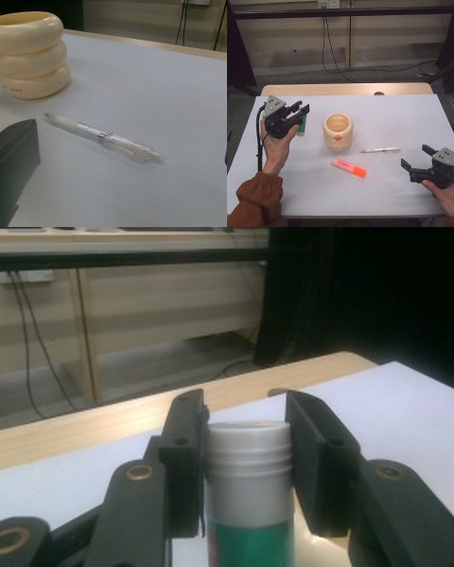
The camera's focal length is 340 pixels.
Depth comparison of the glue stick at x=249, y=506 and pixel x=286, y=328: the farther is pixel x=286, y=328.
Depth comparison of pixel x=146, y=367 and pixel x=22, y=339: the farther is pixel x=146, y=367.
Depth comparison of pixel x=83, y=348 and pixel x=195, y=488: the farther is pixel x=83, y=348.
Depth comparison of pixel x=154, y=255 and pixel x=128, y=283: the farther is pixel x=128, y=283.
